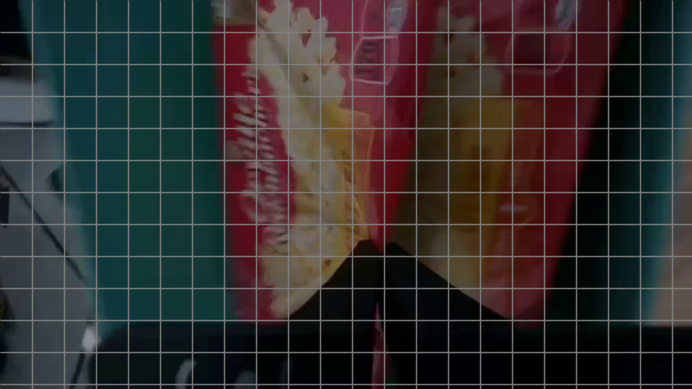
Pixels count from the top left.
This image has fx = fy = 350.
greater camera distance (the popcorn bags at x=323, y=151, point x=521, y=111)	popcorn bags at x=323, y=151
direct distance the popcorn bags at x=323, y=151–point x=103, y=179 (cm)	8.9
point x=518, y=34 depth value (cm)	10.1
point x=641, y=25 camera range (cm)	9.5
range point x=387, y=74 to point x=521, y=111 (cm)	4.3
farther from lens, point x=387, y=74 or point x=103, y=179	point x=103, y=179
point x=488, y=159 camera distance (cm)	11.1
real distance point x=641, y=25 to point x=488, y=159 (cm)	5.2
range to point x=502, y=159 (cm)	11.0
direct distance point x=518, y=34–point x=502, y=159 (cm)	3.7
